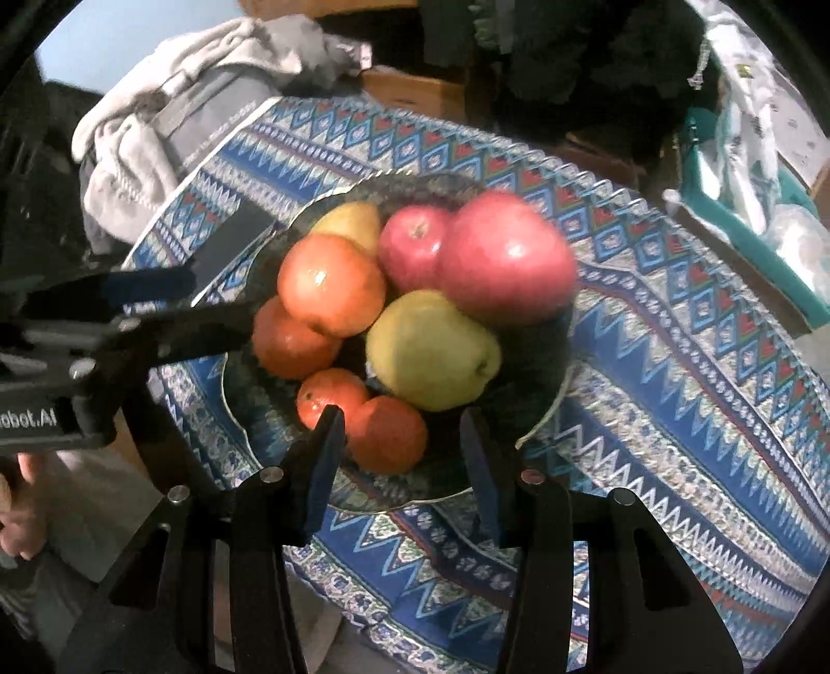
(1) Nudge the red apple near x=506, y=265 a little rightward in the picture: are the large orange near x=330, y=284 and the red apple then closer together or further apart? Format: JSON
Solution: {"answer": "further apart"}
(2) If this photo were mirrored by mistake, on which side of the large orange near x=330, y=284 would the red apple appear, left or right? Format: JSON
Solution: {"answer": "left"}
